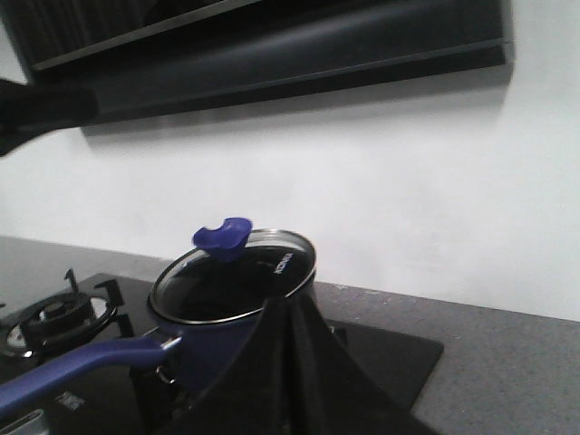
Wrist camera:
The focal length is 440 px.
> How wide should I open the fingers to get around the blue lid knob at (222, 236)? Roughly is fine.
Somewhere near 5 cm.
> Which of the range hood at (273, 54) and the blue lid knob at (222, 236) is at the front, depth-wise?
The blue lid knob is closest.
